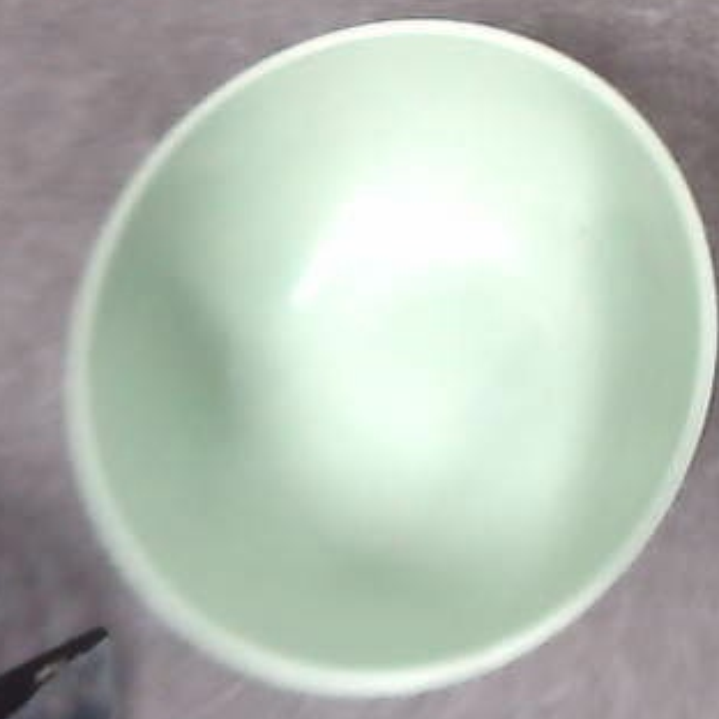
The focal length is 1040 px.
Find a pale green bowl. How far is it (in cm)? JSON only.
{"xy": [397, 328], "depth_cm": 26.3}
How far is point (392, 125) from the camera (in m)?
0.24
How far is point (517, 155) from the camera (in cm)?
23.7
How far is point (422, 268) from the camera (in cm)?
26.1
